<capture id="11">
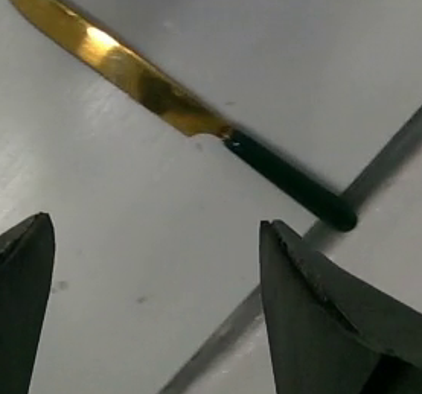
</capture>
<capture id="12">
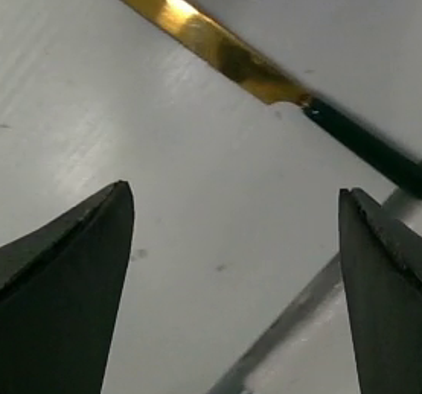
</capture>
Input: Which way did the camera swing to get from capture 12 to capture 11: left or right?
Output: right
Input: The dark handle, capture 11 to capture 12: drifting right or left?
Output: right
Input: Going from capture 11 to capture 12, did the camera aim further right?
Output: no
